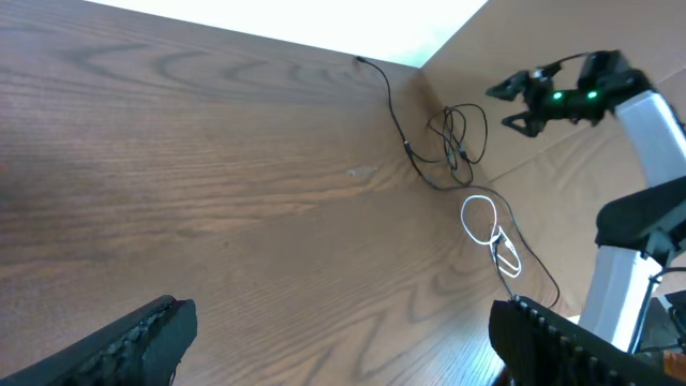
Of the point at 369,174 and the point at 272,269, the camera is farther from the point at 369,174.
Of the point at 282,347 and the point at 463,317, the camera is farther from the point at 463,317.
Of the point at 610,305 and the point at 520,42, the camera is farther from the point at 520,42.
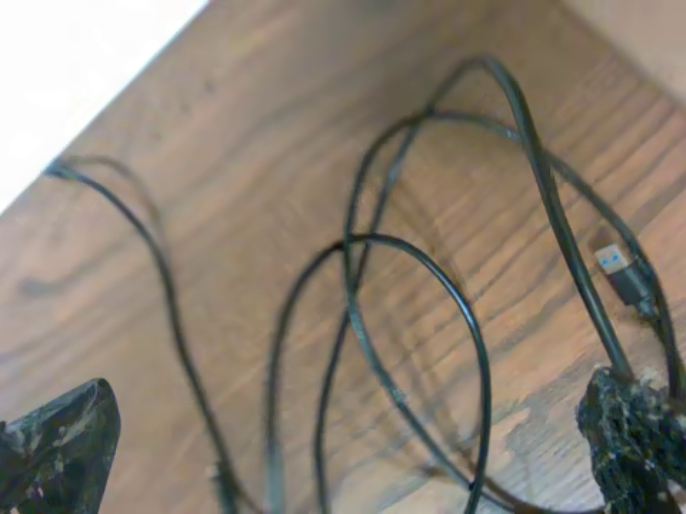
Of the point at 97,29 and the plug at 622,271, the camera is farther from the point at 97,29.
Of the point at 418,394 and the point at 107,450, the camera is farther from the point at 418,394.
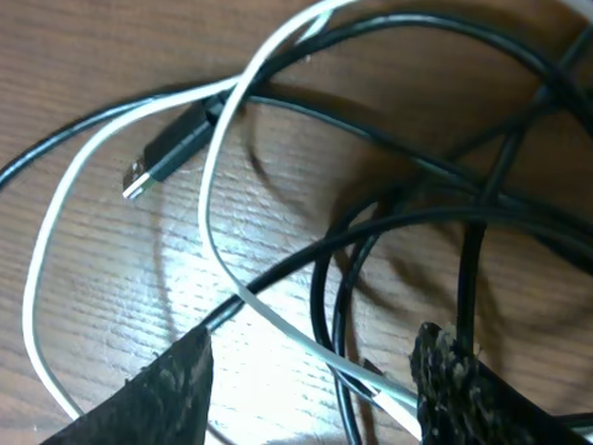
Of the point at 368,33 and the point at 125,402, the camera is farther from the point at 368,33.
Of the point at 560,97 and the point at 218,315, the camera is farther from the point at 218,315.
